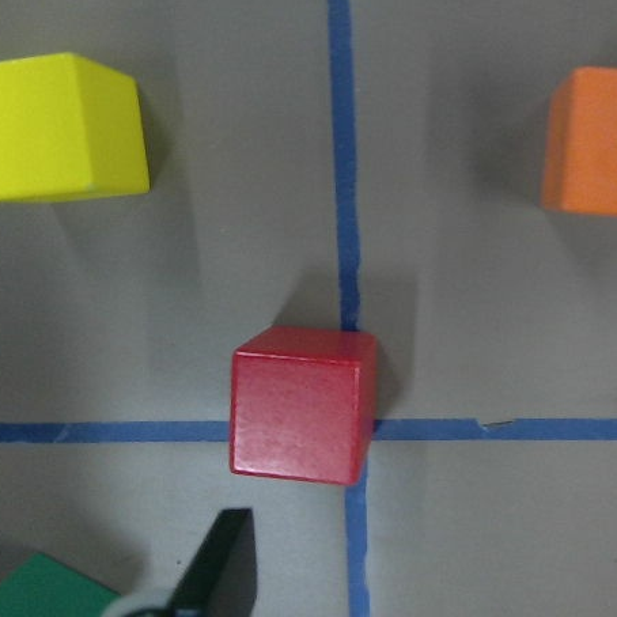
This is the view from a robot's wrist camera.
[request] Suppose the yellow cube at (49,124) gets flicked horizontally so it crosses the whole picture before leaving. Does it go left or right?
[reply] right
[request] To make the red block at (303,382) bump the yellow cube at (49,124) by a sideways shove, should the shove go rightward or leftward, as the camera sees it?
[reply] leftward
